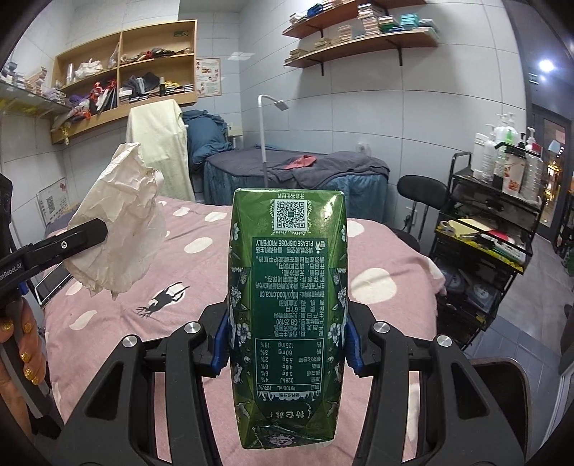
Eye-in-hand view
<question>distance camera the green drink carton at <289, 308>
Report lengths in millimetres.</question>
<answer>~72 millimetres.</answer>
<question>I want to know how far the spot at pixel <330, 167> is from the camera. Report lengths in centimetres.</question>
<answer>~95.2 centimetres.</answer>
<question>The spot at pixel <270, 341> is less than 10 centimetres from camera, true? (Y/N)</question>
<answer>Y.</answer>
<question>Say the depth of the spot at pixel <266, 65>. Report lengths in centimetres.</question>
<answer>~191.6 centimetres.</answer>
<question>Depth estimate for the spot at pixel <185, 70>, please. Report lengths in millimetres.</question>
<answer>~1496 millimetres.</answer>
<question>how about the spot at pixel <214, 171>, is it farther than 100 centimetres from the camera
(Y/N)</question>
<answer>Y.</answer>
